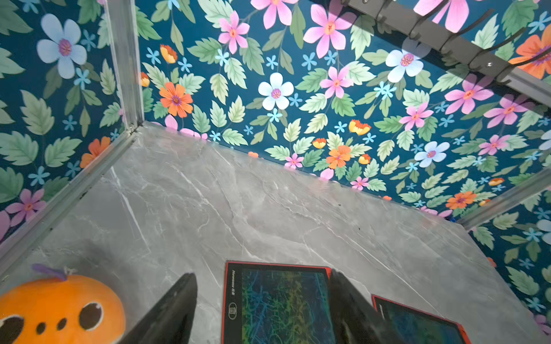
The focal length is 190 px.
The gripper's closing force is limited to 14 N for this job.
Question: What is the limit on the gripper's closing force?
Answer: The closing force is limited to 14 N.

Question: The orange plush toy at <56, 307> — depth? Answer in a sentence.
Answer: I'd say 17.7 centimeters.

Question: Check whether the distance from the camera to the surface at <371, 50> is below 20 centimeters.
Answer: no

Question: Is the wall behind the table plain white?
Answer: No, it isn't.

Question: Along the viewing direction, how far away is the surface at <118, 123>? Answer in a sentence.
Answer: I'd estimate 46.5 centimeters.

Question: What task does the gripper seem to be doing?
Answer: It seems to be reaching for a flat, dark tablet on the table.

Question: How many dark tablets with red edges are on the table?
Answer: There are two dark tablets with red edges.

